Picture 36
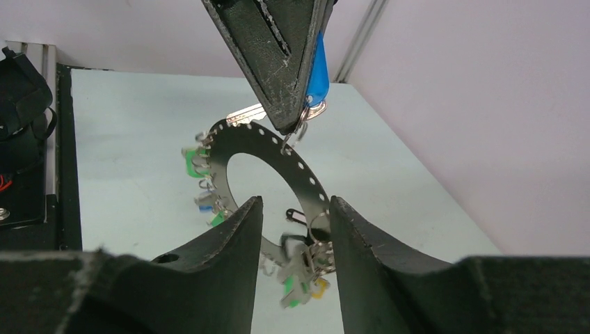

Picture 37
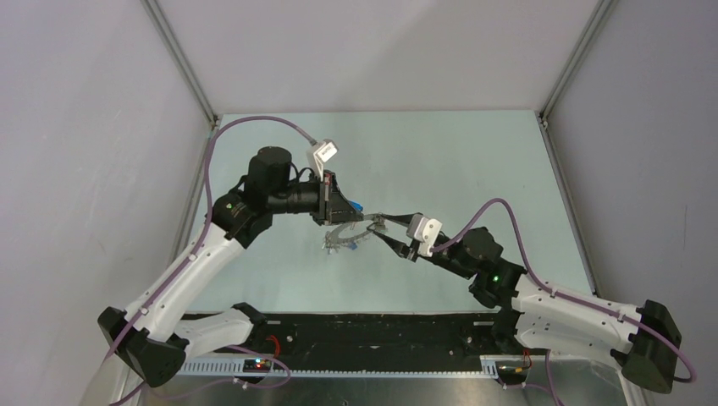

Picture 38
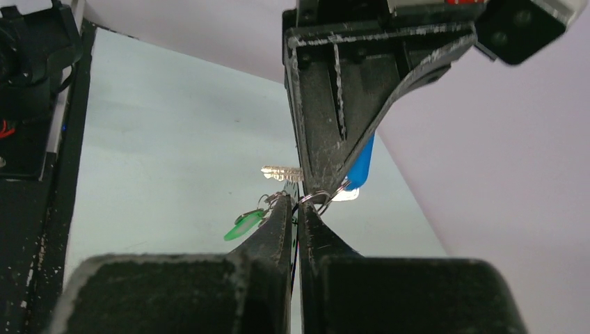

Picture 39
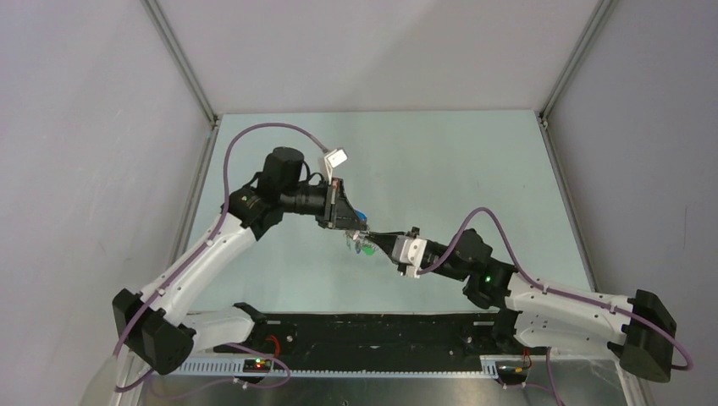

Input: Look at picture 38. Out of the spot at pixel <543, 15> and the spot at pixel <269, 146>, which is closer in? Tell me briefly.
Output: I'd say the spot at pixel <543, 15>.
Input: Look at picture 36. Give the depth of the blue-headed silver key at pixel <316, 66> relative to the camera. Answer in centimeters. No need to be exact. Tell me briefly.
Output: I'd say 15 centimeters.
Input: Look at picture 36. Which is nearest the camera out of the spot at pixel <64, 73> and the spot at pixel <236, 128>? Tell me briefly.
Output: The spot at pixel <236, 128> is the nearer one.
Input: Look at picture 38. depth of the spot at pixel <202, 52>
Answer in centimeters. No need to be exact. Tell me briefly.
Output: Around 70 centimeters.
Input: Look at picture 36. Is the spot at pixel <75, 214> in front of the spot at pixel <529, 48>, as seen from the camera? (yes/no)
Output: yes
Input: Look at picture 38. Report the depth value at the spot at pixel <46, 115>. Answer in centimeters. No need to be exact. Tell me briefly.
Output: Roughly 37 centimeters from the viewpoint.
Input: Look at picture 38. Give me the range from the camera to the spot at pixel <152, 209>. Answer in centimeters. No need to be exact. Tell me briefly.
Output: Close to 38 centimeters.
